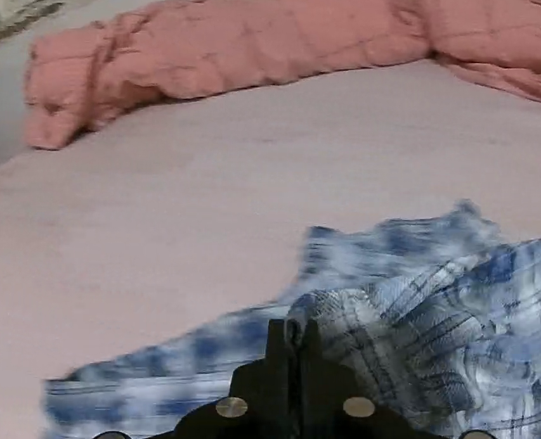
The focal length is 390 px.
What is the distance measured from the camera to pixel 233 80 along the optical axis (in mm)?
762

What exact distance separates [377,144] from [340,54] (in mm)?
337

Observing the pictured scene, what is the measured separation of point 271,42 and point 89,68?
373 millimetres

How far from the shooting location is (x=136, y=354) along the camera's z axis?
0.997 feet

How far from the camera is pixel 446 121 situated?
0.55 m

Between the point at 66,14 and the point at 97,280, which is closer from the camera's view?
the point at 97,280

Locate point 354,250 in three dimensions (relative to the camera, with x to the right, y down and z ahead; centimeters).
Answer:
(7.8, 2.9, 35.7)

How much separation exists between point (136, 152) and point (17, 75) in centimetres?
81.8

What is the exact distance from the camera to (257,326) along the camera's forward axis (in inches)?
11.54

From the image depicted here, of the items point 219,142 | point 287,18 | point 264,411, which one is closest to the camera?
point 264,411

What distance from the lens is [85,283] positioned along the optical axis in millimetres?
388

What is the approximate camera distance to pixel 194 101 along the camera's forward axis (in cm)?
78.6

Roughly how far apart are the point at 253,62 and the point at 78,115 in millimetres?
377

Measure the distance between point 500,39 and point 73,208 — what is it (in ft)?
2.70

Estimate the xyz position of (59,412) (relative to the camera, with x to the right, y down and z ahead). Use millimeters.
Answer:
(-172, 153, 253)

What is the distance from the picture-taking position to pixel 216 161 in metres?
0.55

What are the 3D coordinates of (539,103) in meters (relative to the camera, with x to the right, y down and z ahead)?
(0.487, -0.217, 0.566)

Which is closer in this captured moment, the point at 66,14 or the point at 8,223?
the point at 8,223

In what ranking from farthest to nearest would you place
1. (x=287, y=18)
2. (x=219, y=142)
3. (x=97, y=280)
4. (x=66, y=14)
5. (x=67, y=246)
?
(x=66, y=14) → (x=287, y=18) → (x=219, y=142) → (x=67, y=246) → (x=97, y=280)

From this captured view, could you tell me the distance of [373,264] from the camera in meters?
0.34

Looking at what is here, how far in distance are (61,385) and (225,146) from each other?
0.41 meters

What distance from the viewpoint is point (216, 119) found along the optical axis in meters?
0.68
